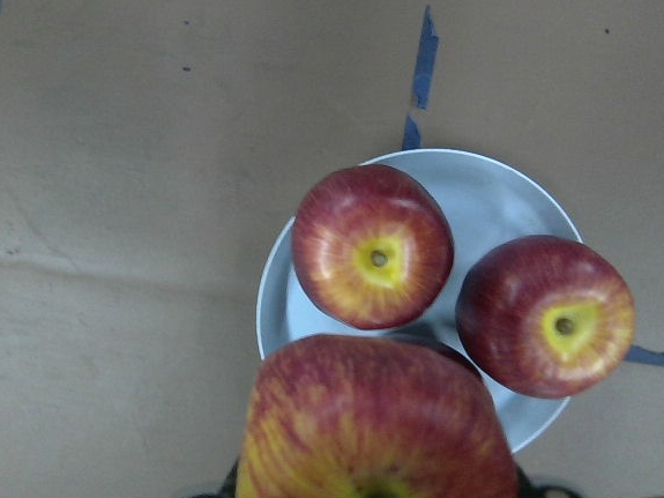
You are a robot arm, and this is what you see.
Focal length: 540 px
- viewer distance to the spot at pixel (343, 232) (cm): 22.8
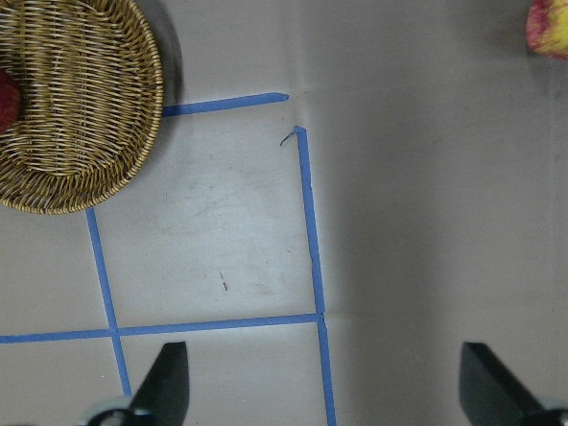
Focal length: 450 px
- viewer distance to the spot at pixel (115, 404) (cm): 54.1
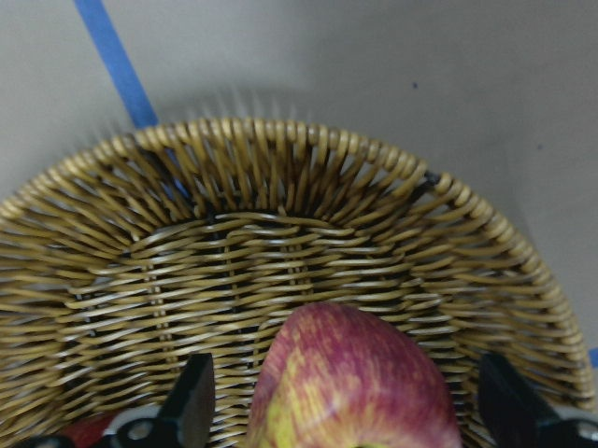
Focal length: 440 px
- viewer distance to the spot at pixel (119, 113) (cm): 16.2
